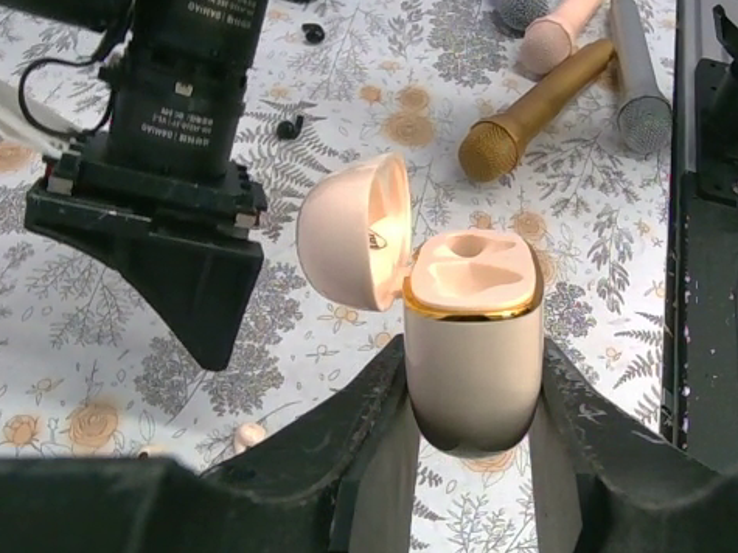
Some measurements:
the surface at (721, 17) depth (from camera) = 500mm
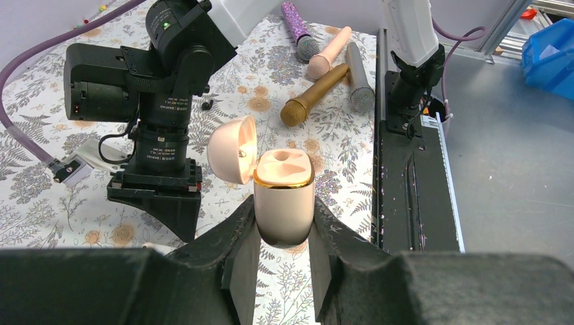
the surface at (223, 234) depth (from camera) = 92mm
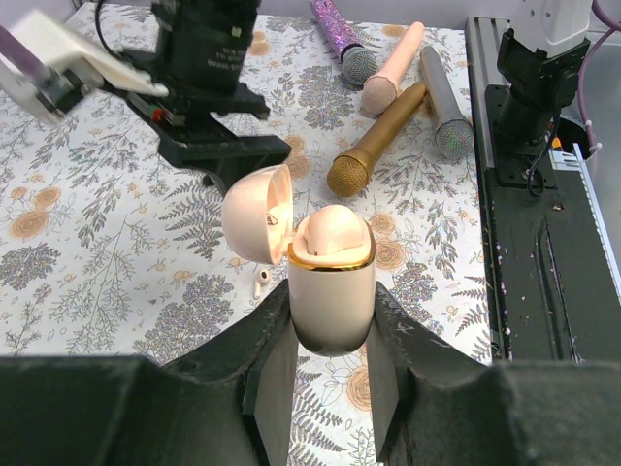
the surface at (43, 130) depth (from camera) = 600mm
